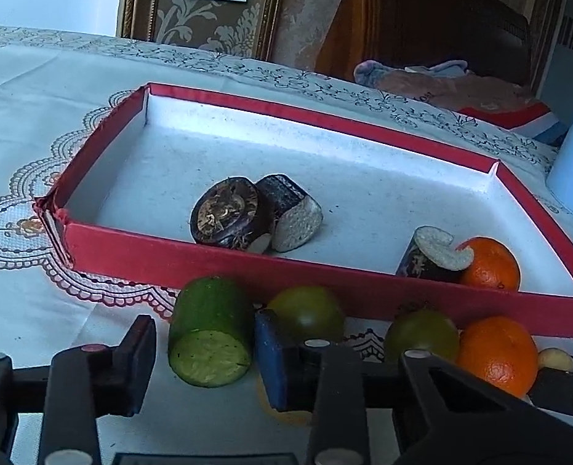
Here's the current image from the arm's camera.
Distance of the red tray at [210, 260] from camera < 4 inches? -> No
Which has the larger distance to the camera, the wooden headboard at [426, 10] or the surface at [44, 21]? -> wooden headboard at [426, 10]
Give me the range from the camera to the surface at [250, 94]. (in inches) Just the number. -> 19
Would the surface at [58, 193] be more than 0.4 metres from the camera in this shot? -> No
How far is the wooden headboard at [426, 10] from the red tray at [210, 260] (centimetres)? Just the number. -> 149
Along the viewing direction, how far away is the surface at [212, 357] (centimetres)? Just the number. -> 15
